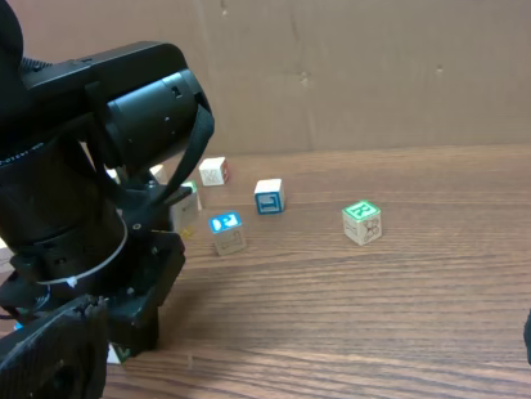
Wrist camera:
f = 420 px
**Which half of the picture would contain the green-faced cube at <361, 214>, right or left, after a flip that keeps the top and bottom edges where they are?
[A] right
[B] left**
B

**Sweeping your eyes across the image from left to right, which do you reach first, the green-faced cube at <361, 214> or the blue-faced cube at <270, 201>?
[A] the blue-faced cube
[B] the green-faced cube**
A

